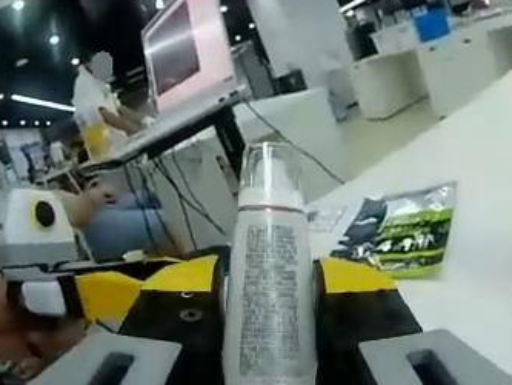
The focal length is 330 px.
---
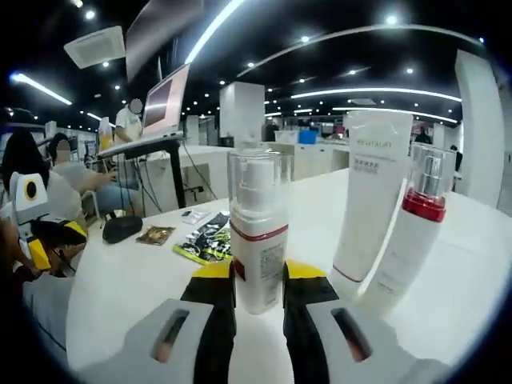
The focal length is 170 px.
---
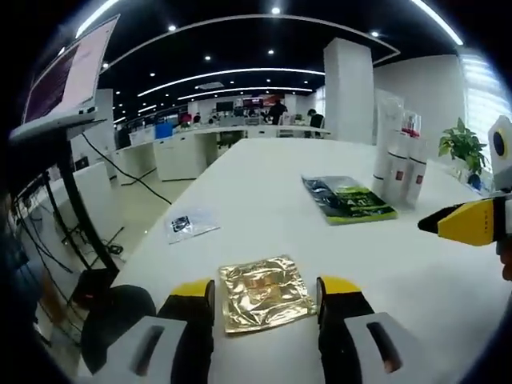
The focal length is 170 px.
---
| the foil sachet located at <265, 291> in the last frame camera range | 4.3 inches |
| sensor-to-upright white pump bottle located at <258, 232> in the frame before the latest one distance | 3.2 inches |
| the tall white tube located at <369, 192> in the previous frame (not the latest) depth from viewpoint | 4.5 inches |
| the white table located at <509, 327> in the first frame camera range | 5.8 inches |
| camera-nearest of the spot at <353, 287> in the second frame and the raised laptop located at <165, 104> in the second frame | The spot at <353, 287> in the second frame |
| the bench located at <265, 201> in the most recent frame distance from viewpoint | 9.1 inches |
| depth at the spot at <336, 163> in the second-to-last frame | 94.6 inches |
